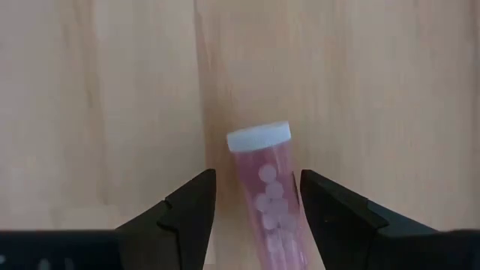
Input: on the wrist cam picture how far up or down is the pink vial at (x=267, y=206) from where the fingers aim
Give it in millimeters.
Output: down 13
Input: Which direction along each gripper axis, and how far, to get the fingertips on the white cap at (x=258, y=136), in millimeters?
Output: left 3, up 18, forward 3
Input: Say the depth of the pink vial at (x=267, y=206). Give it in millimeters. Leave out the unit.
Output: 111
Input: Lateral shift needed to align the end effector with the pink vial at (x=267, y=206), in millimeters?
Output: right 2
